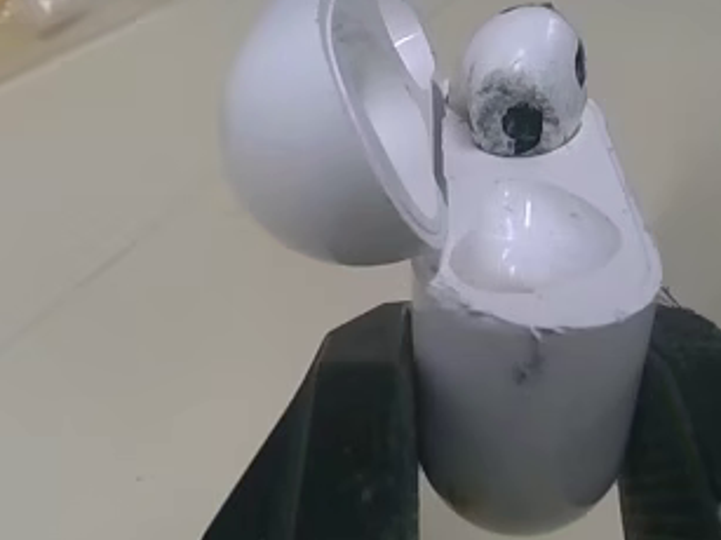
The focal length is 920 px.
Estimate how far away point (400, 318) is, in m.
0.084
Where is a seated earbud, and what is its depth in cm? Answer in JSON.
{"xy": [522, 78], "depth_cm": 8.4}
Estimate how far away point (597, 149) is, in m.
0.086
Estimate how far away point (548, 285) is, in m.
0.072
